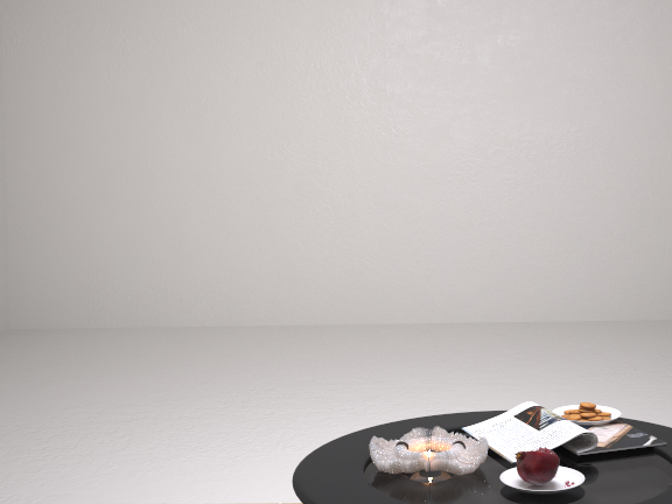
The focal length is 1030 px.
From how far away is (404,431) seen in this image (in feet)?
8.13

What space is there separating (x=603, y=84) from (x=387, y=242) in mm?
1784

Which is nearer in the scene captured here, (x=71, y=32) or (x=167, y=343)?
(x=167, y=343)

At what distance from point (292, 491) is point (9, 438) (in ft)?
4.82

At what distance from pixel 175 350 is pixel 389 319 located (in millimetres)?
1494

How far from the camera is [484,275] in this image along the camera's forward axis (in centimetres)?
690

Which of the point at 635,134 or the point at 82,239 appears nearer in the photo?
the point at 635,134

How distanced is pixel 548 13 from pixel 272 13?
185 centimetres

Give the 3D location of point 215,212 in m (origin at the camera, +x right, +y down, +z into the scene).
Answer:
(-0.81, -0.27, 7.10)

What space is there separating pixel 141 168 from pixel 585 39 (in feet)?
10.2

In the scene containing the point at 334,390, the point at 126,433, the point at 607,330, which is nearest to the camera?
the point at 126,433

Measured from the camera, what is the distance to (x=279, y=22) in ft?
22.7

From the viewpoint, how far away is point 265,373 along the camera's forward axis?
5.50 m

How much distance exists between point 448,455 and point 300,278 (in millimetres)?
4946

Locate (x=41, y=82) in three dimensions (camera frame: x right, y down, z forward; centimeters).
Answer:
(-200, -116, 719)

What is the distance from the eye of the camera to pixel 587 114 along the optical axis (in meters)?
6.72

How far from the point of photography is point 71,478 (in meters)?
3.80

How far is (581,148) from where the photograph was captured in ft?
22.1

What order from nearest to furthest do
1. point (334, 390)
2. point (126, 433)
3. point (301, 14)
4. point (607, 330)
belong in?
1. point (126, 433)
2. point (334, 390)
3. point (607, 330)
4. point (301, 14)

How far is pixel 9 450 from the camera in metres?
4.21

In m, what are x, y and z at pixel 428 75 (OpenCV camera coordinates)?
(0.62, -1.18, 6.83)

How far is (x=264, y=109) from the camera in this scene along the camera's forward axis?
7.00 meters
